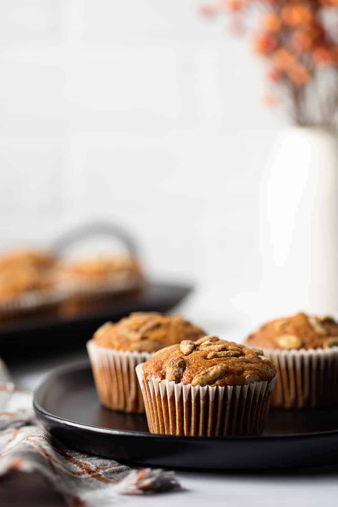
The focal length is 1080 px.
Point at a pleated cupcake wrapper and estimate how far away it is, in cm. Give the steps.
Location: (205, 407)
Opposite edges: (144, 404), (268, 411)
Size in pixels = √((268 - 144)² + (411 - 404)²) = 124 px
Real size ≈ 6.3 cm
Distance = focal length × real size / size in pixels = 1080 × 6.3 / 124 = 54.9 cm
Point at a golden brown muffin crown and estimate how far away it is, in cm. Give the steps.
Location: (209, 363)
Opposite edges: (144, 362), (273, 364)
Size in pixels = √((273 - 144)² + (364 - 362)²) = 129 px
Real size ≈ 6.5 cm
Distance = focal length × real size / size in pixels = 1080 × 6.5 / 129 = 54.4 cm
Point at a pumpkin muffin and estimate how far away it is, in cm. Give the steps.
Location: (207, 389)
Opposite edges: (141, 390), (272, 388)
Size in pixels = √((272 - 141)² + (390 - 388)²) = 131 px
Real size ≈ 6.6 cm
Distance = focal length × real size / size in pixels = 1080 × 6.6 / 131 = 54.4 cm
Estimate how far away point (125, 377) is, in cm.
63.0
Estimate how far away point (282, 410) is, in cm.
61.4
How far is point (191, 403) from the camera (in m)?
0.544
